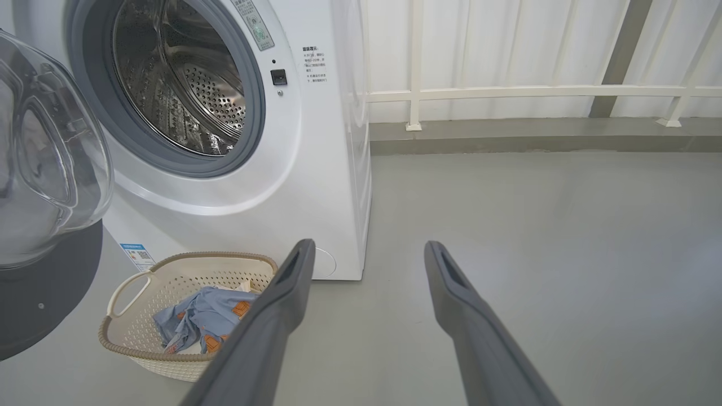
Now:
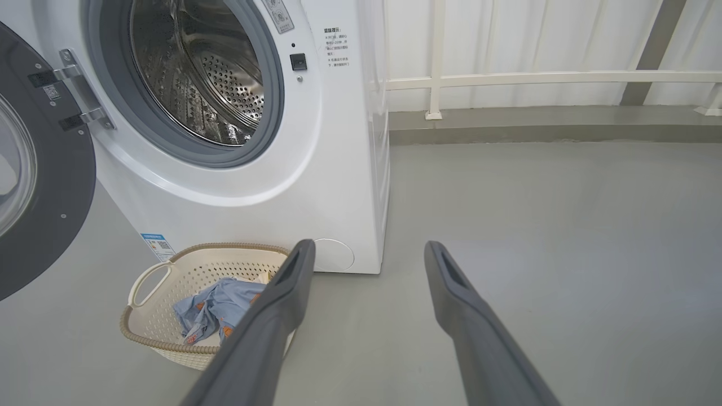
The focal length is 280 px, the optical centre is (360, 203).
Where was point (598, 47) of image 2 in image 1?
[566, 63]
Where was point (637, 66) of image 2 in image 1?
[603, 81]
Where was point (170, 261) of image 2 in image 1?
[150, 271]
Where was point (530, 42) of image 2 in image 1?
[503, 58]
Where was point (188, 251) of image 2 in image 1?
[168, 260]
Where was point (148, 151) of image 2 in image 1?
[129, 161]
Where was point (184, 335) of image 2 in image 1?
[164, 345]
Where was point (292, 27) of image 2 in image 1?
[272, 45]
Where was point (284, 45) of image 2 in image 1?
[265, 61]
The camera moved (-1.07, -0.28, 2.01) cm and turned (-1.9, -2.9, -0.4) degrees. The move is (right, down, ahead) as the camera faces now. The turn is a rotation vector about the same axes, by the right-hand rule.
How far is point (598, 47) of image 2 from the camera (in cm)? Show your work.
Match in image 1: (566, 63)
Lens distortion: too large to triangulate
Depth by eye: about 100.8 cm
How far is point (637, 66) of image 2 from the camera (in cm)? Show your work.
Match in image 1: (603, 81)
Lens distortion: too large to triangulate
Depth by eye: about 101.1 cm
